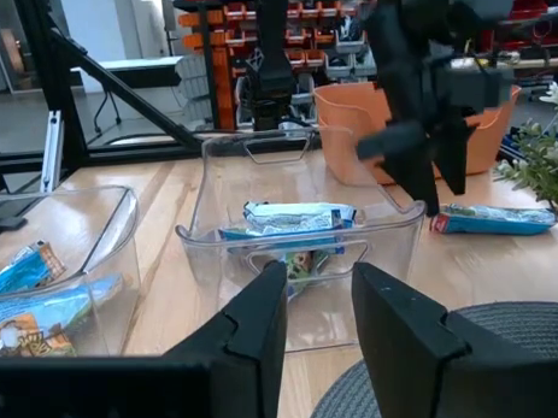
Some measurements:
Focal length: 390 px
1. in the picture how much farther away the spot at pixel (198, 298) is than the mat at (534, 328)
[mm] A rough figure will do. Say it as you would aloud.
sixty-five millimetres
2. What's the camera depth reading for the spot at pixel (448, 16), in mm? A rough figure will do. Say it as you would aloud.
three hundred ten millimetres
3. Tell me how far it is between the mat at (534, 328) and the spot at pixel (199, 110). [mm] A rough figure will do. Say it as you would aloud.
two thousand five hundred sixty-nine millimetres
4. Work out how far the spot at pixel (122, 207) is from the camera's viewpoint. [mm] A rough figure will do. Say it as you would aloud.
three hundred six millimetres
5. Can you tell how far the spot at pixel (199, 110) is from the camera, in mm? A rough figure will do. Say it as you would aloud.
two thousand six hundred forty-two millimetres
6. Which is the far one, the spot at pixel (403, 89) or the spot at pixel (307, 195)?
the spot at pixel (307, 195)
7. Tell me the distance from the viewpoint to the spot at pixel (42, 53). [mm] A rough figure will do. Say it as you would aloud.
six hundred thirty-one millimetres
